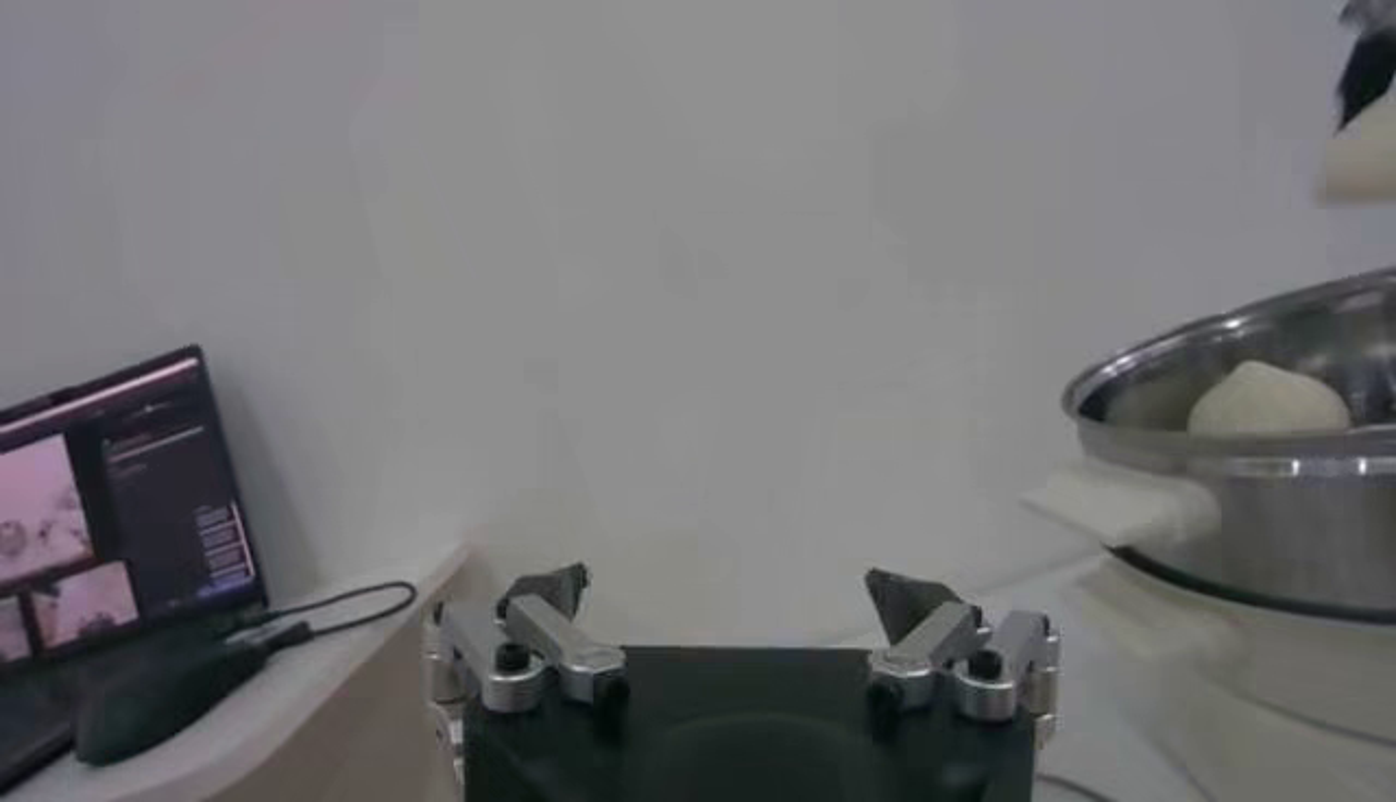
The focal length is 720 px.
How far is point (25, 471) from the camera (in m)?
0.689
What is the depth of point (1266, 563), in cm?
28.6
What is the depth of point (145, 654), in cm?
66.1
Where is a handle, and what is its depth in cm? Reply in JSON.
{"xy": [1122, 504], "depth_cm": 31.8}
